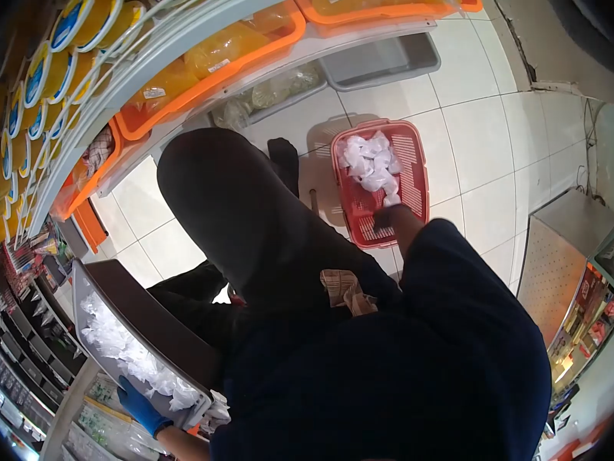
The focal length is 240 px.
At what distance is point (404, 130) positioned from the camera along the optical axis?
668mm

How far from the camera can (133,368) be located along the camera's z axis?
365 mm

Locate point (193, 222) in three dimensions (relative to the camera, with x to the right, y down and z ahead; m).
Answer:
(-0.177, -0.013, 0.338)

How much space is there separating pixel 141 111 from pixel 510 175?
140.9cm

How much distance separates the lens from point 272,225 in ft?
1.072

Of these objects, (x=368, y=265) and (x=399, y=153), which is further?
(x=399, y=153)

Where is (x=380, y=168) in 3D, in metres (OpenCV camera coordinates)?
(0.274, -0.229, 0.829)

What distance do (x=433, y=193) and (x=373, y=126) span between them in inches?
18.26

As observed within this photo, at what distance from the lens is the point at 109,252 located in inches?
40.39

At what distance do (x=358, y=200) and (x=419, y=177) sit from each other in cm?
28.7

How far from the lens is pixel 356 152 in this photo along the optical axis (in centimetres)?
80.0

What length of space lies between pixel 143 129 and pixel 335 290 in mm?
379

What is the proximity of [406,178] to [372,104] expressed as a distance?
0.306 meters

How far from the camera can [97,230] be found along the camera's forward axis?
921 mm

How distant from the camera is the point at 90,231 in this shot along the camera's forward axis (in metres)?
0.883

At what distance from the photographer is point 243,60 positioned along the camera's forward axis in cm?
23.4

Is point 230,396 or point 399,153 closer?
point 230,396

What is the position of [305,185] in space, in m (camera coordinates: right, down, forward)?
(-0.006, -0.173, 0.892)

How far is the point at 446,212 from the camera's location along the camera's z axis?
0.931m

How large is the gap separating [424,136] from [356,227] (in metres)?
0.468
